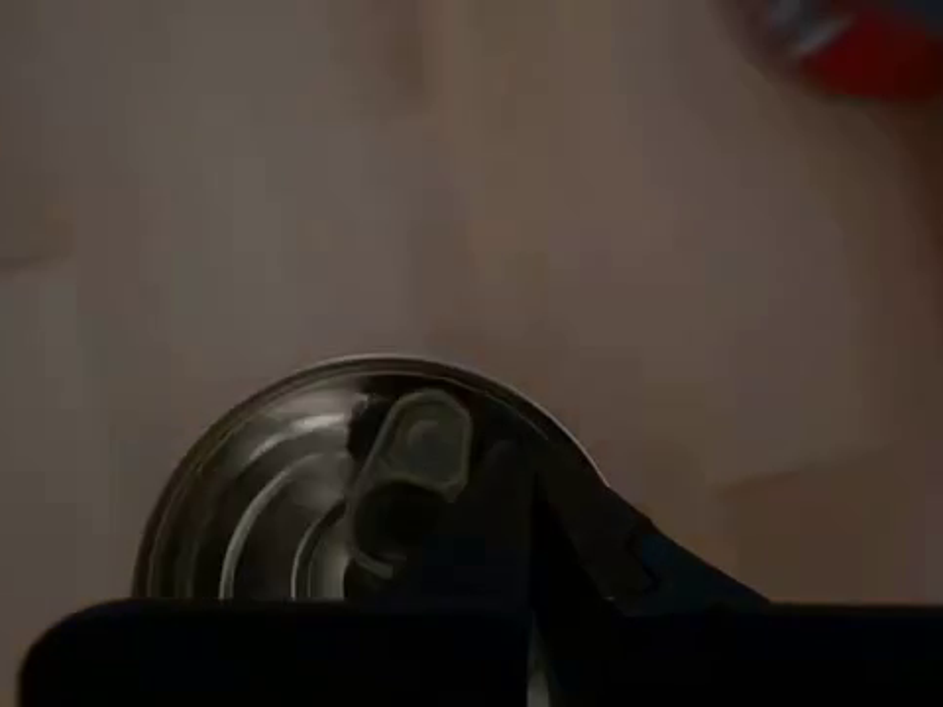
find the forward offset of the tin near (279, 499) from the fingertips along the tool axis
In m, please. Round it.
0.03 m

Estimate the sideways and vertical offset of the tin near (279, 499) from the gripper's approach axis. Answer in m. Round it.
left by 0.05 m, down by 0.03 m

